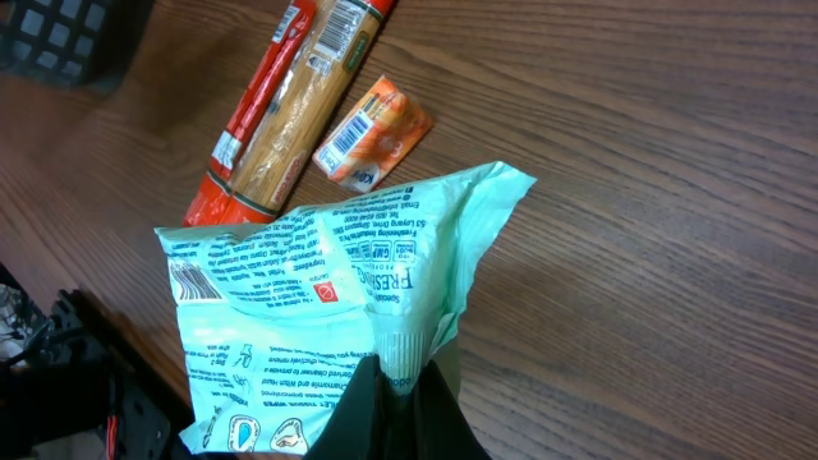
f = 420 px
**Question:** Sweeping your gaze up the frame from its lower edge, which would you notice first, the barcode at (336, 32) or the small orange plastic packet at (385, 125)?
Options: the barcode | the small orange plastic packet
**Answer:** the small orange plastic packet

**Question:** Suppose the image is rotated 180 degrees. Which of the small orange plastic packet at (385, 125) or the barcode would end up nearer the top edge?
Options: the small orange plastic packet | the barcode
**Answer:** the small orange plastic packet

